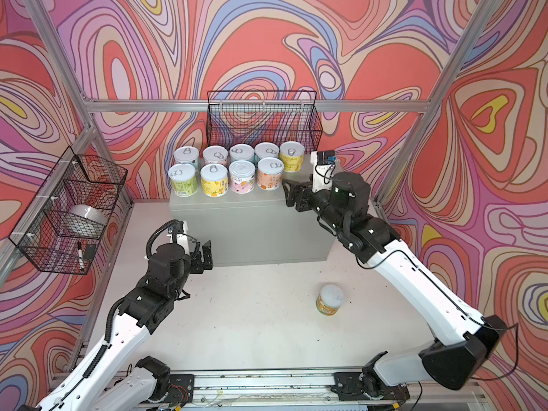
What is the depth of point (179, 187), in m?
0.73
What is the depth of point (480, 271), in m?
0.74
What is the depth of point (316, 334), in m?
0.86
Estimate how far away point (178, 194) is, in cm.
74.9
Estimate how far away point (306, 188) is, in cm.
60.0
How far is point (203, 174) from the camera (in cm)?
73.0
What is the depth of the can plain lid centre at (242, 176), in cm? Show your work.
Physical size ≈ 10.3 cm
Edge pixels: (242, 158), (242, 193)
Apparent size = 193 − 158 = 35 px
Focal length ≈ 260 px
Distance = focal length × physical size ÷ apparent size = 260 × 10.3 ÷ 35 = 76.5 cm
